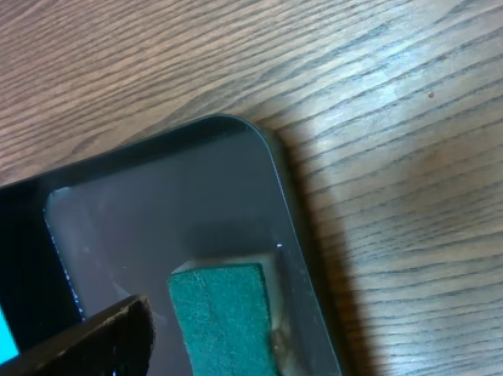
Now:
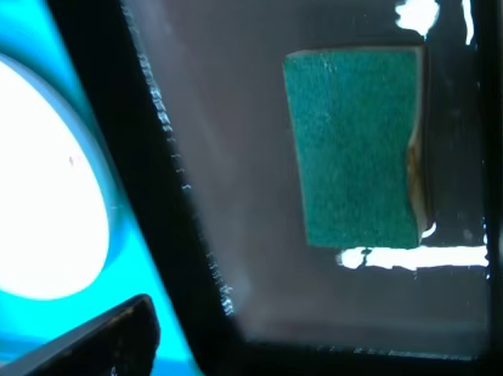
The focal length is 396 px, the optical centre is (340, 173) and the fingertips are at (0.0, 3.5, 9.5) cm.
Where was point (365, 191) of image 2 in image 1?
[245, 371]
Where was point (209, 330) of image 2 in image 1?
out of view
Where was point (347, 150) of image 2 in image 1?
[227, 339]
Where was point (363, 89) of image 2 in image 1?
[228, 293]
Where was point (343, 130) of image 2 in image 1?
[220, 325]
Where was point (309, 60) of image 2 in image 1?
[185, 276]
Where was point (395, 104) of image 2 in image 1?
[251, 303]
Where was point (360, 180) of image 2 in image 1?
[240, 362]
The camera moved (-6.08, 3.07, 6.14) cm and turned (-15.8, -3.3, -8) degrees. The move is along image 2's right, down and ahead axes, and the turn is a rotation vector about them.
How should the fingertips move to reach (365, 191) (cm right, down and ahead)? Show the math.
Match in image 1: (245, 371)
Lens distortion: small
Corrected for the turn = (245, 371) rotated by (15.8, 3.3, 8) degrees = (259, 235)
Shift in x = 259 - 365 = -106 px
Pixels from centre = 259 - 340 = -81 px
Depth = (focal length * move right - pixels from centre * move ahead) / shift = (396 * (-6.08) - (-81) * 6.14) / (-106) = (-2407.68 - (-497.34)) / (-106) = -1910.34 / (-106) = 18.0 cm
Right of the camera = (x - centre x) * depth / focal length = (365 - 340) * 18.0 / 396 = 1.1 cm
Down from the camera = (y - centre y) * depth / focal length = (191 - 173) * 18.0 / 396 = 0.8 cm
From the fingertips = (right, down, depth) - fingertips = (1.1, 0.8, 18.0) - (0.0, 3.5, 9.5) = (1.1, -2.7, 8.5) cm
Between the fingers? no
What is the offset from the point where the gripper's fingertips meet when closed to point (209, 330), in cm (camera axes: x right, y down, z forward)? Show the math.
Match in image 1: out of view, so can't triangulate
Depth by eye ≈ 26.0 cm
Right of the camera ≈ -8.7 cm
Down from the camera ≈ 10.5 cm
From the fingertips = (right, down, depth) - fingertips = (-8.7, 10.5, 26.0) - (0.0, 3.5, 9.5) = (-8.7, 7.0, 16.5) cm
Between the fingers? no
